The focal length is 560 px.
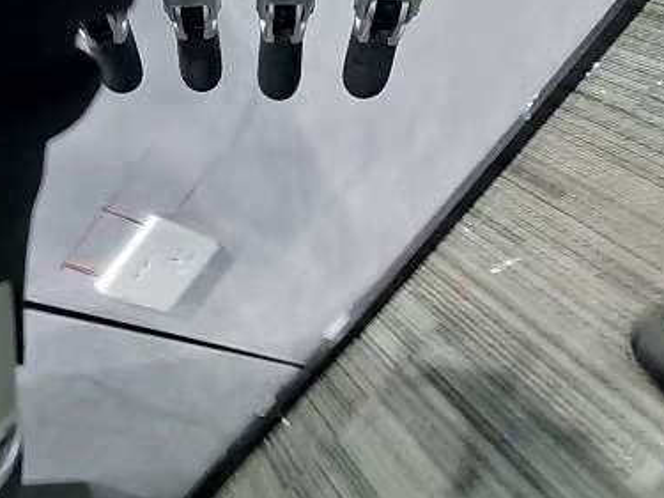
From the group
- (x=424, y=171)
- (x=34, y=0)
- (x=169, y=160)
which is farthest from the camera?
(x=424, y=171)

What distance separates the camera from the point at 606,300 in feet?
2.127

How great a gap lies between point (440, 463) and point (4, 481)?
2.140ft

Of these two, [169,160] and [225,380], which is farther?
[225,380]

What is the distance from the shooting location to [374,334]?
764 millimetres

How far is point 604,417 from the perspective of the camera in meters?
0.620

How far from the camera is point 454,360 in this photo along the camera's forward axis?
0.705 metres

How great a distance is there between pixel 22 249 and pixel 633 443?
0.649 m

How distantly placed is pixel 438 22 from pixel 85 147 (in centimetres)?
33.2

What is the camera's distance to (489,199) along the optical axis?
74.4 cm

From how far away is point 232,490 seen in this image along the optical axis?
798 mm

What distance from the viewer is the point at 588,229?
2.224 feet

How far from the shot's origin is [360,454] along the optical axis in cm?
72.7

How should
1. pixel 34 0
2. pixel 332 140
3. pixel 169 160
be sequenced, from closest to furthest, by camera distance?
pixel 34 0 → pixel 169 160 → pixel 332 140

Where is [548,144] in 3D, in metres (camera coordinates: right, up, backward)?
(0.257, 0.129, -0.729)

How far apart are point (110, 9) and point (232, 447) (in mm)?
761

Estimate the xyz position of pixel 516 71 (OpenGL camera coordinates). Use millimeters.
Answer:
(192, 190, -629)

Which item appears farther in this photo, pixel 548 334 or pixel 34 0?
pixel 548 334

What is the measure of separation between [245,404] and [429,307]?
10.38 inches

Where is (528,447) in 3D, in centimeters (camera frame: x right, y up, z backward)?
(20.0, -20.6, -64.4)

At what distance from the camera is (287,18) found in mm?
151

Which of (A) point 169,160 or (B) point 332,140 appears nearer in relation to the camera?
(A) point 169,160

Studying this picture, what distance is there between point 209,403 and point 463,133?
42.6 centimetres
